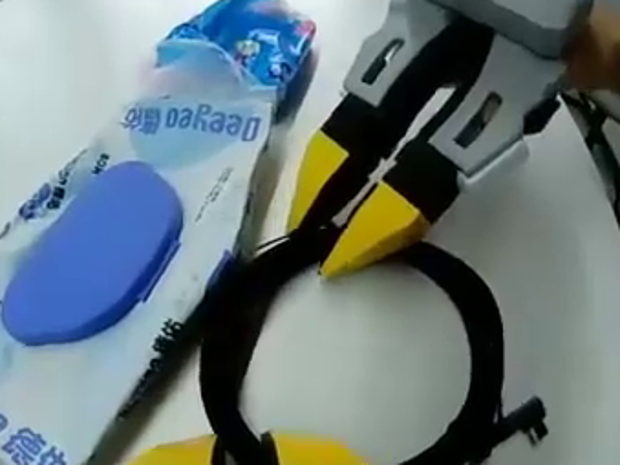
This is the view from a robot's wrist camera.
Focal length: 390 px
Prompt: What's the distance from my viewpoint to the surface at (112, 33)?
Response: 354 millimeters

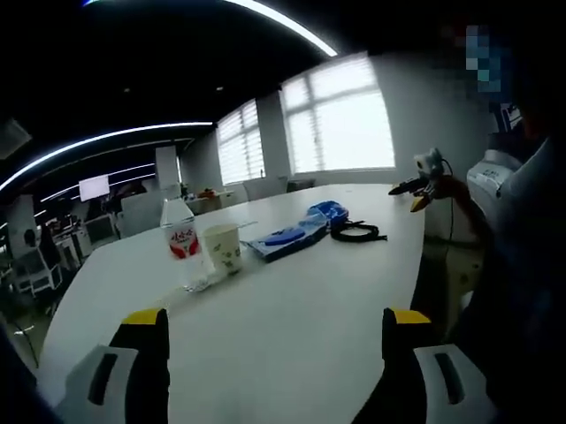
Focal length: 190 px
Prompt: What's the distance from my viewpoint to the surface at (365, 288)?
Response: 231 millimeters

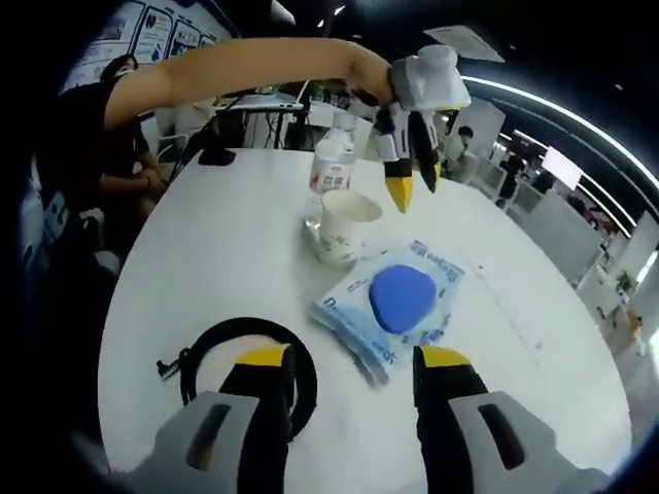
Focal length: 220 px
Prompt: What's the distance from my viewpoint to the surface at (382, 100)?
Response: 194 millimeters

